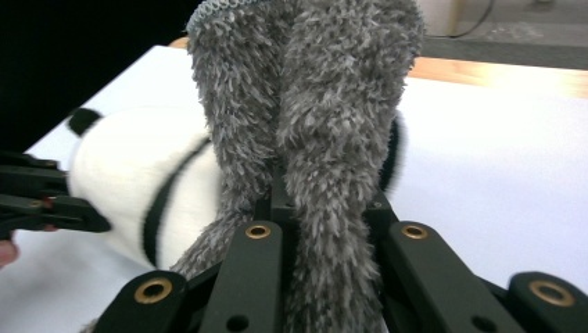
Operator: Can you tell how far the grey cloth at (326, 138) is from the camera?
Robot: I'd say 80 millimeters.
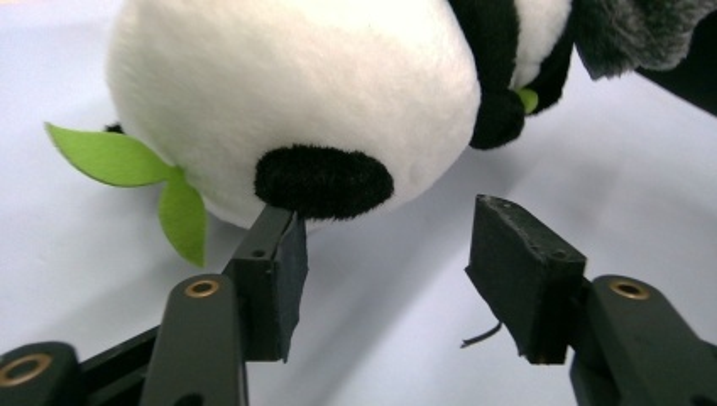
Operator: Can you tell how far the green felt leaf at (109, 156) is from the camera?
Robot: I'd say 121 millimeters.
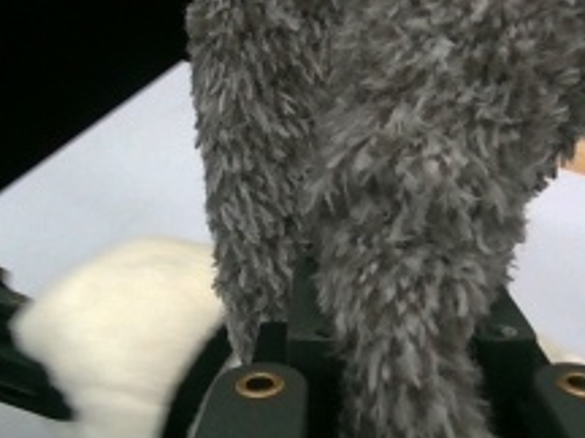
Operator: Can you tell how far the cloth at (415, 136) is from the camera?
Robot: I'd say 83 millimeters.
